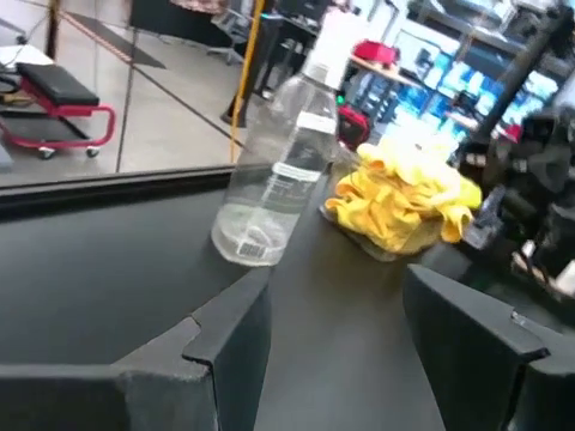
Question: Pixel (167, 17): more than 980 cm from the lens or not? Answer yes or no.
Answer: No.

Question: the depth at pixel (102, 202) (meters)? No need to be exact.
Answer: It's roughly 0.41 m from the lens.

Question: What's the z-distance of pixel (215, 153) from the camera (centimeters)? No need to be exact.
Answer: I'd estimate 281 cm.

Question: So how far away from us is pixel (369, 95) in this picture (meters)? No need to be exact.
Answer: Estimated at 4.63 m.

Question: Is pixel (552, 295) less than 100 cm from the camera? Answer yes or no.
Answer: Yes.

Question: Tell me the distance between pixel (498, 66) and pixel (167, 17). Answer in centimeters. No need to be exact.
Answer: Close to 409 cm.

